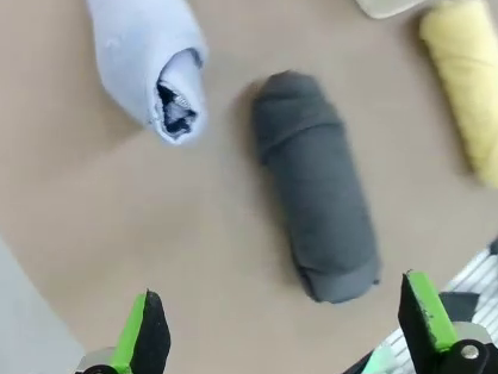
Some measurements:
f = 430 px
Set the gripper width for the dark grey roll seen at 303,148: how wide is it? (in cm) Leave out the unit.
7.0
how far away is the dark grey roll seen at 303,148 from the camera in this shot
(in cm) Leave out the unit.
34.0
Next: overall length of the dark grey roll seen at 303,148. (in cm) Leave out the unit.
20.4
